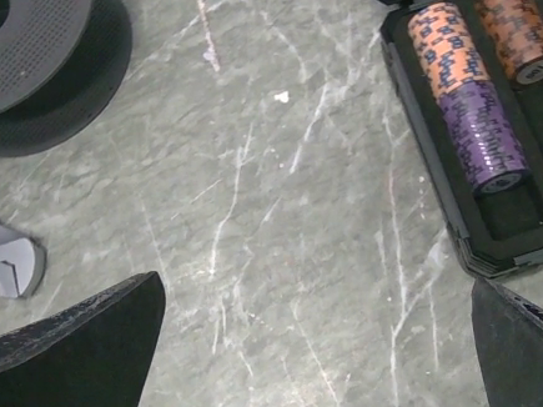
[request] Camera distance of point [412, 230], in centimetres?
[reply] 39.3 cm
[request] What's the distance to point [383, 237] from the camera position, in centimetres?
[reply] 39.7 cm
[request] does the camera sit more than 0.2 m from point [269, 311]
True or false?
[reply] true
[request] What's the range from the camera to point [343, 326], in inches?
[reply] 15.1 in
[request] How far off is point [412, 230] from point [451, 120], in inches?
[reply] 3.5 in
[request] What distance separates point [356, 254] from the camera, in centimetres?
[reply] 39.8 cm
